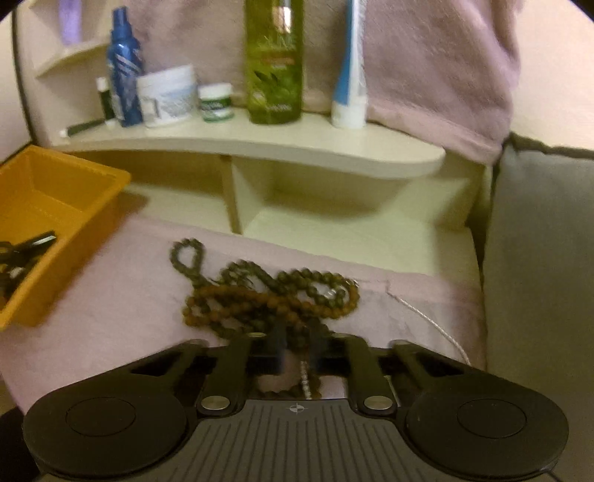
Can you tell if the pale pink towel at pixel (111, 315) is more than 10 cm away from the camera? Yes.
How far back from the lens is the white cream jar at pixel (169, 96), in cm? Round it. About 22 cm.
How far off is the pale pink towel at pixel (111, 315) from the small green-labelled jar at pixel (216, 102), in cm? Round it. About 21 cm.
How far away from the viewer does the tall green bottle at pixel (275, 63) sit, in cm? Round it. About 18 cm.
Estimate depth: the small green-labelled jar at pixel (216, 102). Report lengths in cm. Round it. About 22 cm.
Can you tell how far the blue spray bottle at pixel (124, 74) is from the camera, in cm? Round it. About 22 cm.
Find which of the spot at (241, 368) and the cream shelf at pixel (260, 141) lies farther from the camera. The cream shelf at pixel (260, 141).
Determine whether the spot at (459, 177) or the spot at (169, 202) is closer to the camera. The spot at (459, 177).
